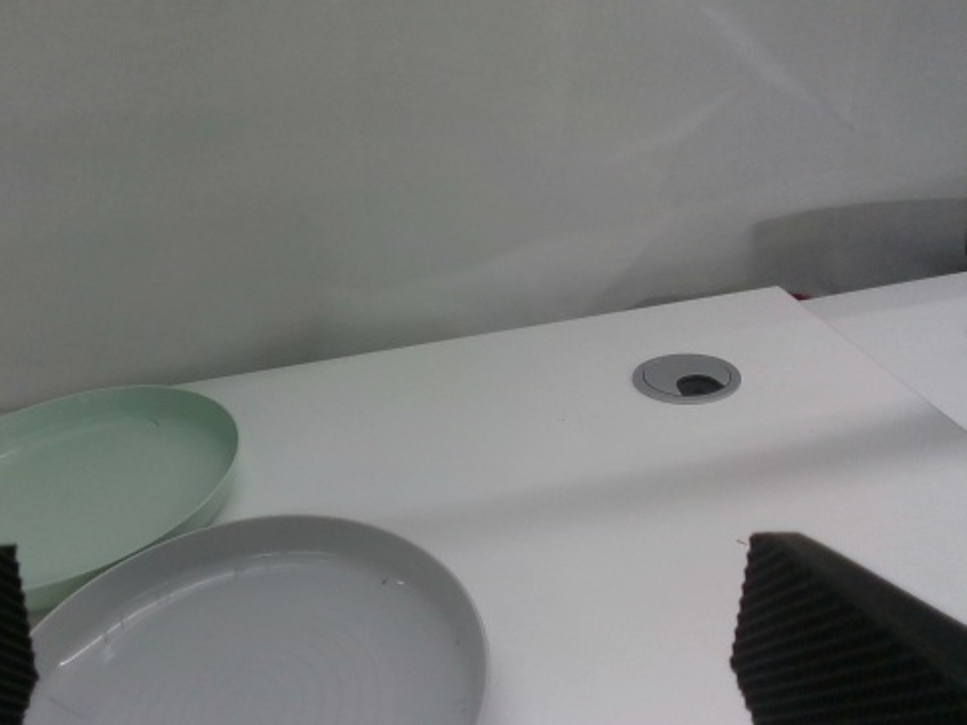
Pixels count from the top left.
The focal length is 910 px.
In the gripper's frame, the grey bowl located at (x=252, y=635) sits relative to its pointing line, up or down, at 6 inches down.
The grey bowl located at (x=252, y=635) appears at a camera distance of 15 inches.
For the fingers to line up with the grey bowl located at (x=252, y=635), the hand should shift 2 inches left.
